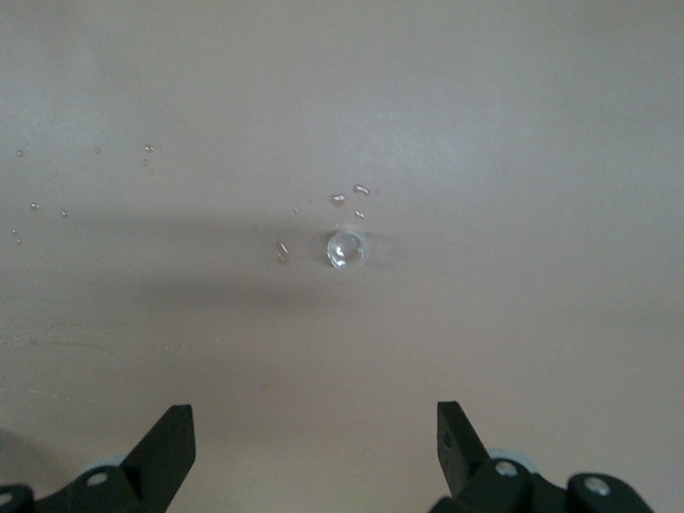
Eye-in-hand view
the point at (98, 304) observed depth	591 mm.
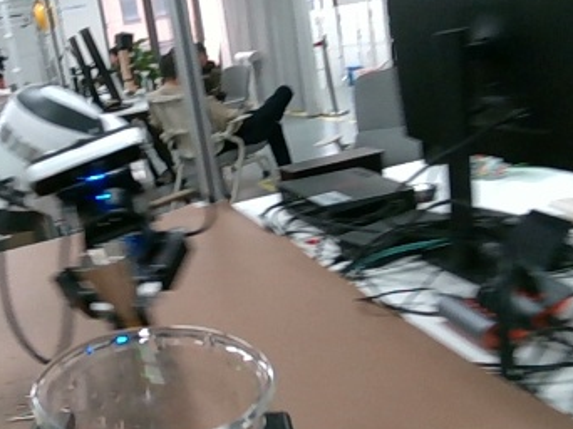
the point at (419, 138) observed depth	1121 mm.
